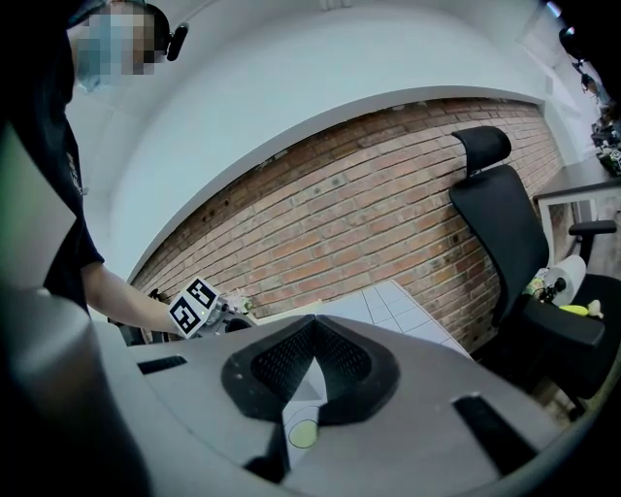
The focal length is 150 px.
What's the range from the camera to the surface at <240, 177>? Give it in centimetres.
66.8
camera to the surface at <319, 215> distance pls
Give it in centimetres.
59.5
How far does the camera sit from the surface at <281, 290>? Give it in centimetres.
65.1
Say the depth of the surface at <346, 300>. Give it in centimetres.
53.8
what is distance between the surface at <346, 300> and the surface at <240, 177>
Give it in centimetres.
76.6
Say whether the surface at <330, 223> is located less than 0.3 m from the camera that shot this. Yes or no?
No
